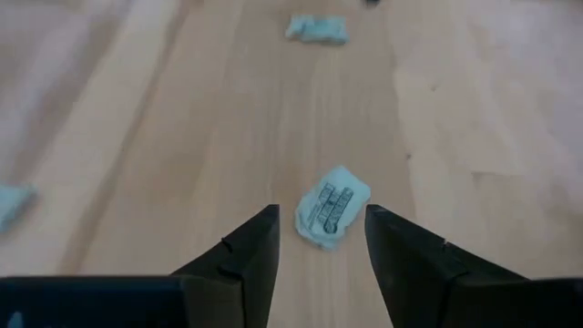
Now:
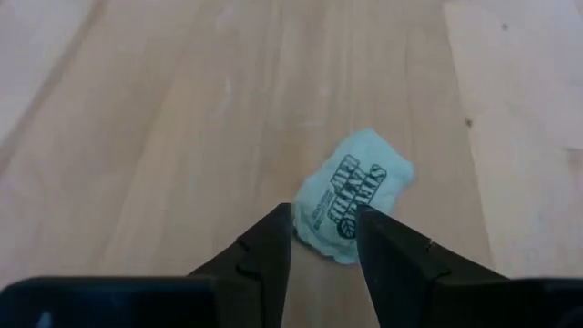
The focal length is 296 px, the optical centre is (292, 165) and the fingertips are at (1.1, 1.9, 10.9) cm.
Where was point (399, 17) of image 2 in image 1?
[362, 83]
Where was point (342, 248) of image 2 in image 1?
[326, 240]
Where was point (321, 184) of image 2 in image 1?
[311, 201]
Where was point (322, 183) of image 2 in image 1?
[312, 200]
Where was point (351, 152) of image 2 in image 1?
[330, 180]
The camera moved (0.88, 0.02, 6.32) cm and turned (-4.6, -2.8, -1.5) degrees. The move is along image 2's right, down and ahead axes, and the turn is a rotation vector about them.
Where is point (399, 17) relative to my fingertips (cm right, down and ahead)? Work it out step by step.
Same point in image 1: (362, 83)
Lens distortion: small
Without the rotation = (362, 83) rotated by (4.6, 2.8, 1.5) degrees = (382, 58)
Disparity in y = 58 - 17 = 41 px
Pixels from centre = 58 - 165 = -107 px
Depth = (focal length * move down - pixels from centre * move ahead) / disparity = (296 * 0.02 - (-107) * 6.32) / 41 = (5.92 - (-676.24)) / 41 = 682.16 / 41 = 16.6 cm
Right of the camera = (x - centre x) * depth / focal length = (399 - 292) * 16.6 / 296 = 6.0 cm
Down from the camera = (y - centre y) * depth / focal length = (17 - 165) * 16.6 / 296 = -8.3 cm
Offset = (right, down, depth) - fingertips = (6.0, -8.3, 16.6) - (1.1, 1.9, 10.9) = (4.9, -10.2, 5.7) cm
Between the fingers? no
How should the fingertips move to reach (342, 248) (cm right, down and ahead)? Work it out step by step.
Same point in image 1: (326, 240)
Lens distortion: small
Without the rotation = (326, 240) rotated by (4.6, 2.8, 1.5) degrees = (338, 217)
Disparity in y = 217 - 248 = -31 px
Pixels from centre = 217 - 165 = 52 px
Depth = (focal length * move down - pixels from centre * move ahead) / disparity = (296 * 0.02 - 52 * 6.32) / (-31) = (5.92 - 328.64) / (-31) = -322.72 / (-31) = 10.4 cm
Right of the camera = (x - centre x) * depth / focal length = (342 - 292) * 10.4 / 296 = 1.8 cm
Down from the camera = (y - centre y) * depth / focal length = (248 - 165) * 10.4 / 296 = 2.9 cm
Offset = (right, down, depth) - fingertips = (1.8, 2.9, 10.4) - (1.1, 1.9, 10.9) = (0.7, 1.0, -0.5) cm
Between the fingers? yes
